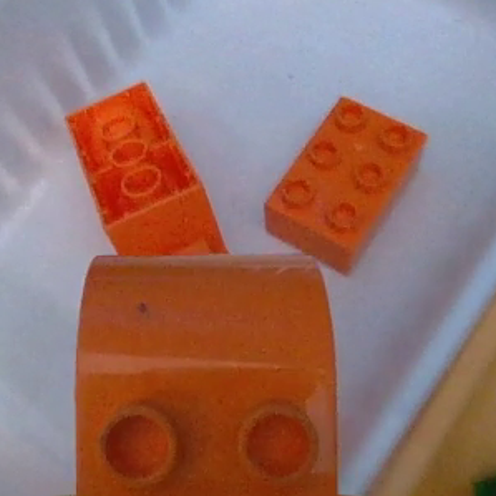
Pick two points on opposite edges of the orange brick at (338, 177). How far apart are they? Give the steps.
Physical size ≈ 3.3 cm
Endpoints: (300, 153), (387, 208)
Apparent size = sqrt((387 - 300)^2 + (208 - 153)^2) = 103 px
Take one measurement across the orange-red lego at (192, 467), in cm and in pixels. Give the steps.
Physical size ≈ 3.1 cm
Endpoints: (78, 467), (335, 467)
Apparent size = 335 - 78 = 257 px
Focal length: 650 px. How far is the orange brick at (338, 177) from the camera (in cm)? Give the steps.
Depth = focal length * physical size / apparent size = 650 * 3.3 / 103 = 20.8 cm
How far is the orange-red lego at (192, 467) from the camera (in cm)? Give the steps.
Depth = focal length * physical size / apparent size = 650 * 3.1 / 257 = 7.8 cm
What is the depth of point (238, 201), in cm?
22.6
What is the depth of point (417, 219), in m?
0.215
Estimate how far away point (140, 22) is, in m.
0.244
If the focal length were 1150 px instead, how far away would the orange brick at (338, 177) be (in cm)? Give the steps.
Depth = focal length * physical size / apparent size = 1150 * 3.3 / 103 = 36.8 cm
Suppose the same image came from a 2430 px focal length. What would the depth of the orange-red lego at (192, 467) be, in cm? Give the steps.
Depth = focal length * physical size / apparent size = 2430 * 3.1 / 257 = 29.3 cm
